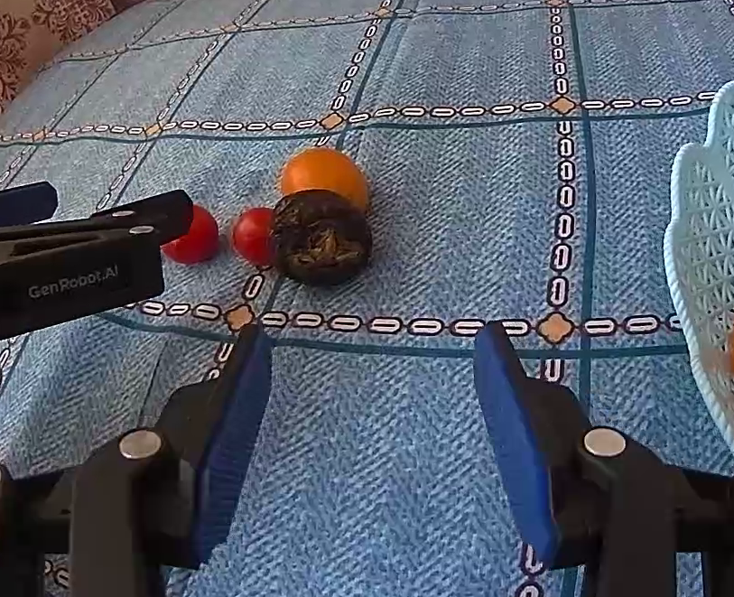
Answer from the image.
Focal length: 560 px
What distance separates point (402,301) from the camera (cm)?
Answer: Around 21.9cm.
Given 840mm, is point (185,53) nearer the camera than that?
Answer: Yes.
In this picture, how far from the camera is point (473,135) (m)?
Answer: Around 0.266m.
